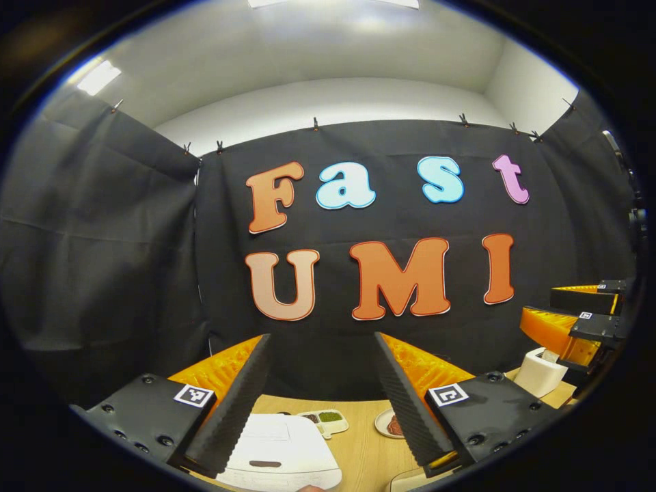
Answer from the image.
Query: How far from the camera would you say the surface at <375, 93> is? (Unit: meters) Leave out the unit.
Result: 1.456
Query: How far from the camera would you say the surface at <384, 376> is? (Unit: meters) Leave out the unit.
Result: 0.108
Query: How far from the camera would you say the surface at <201, 147> is? (Unit: meters) Leave out the unit.
Result: 1.134
Query: How far from the camera would you say the surface at <306, 124> is? (Unit: meters) Leave out the unit.
Result: 1.207
Query: How far from the camera would you say the surface at <378, 188> is? (Unit: meters) Leave out the unit.
Result: 0.808
